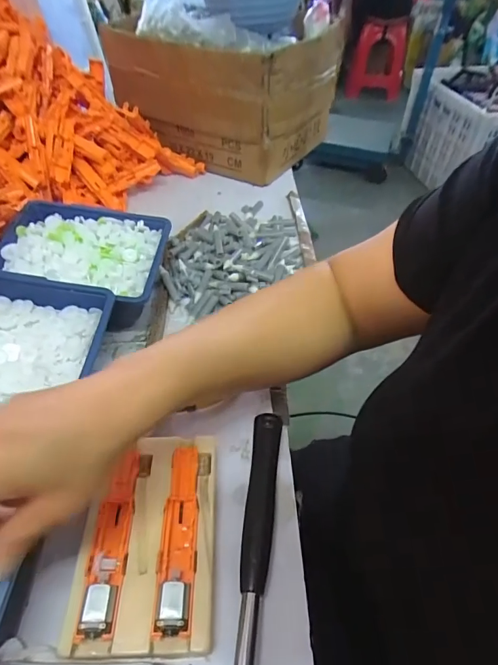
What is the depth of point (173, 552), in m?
0.274
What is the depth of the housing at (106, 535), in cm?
27.7
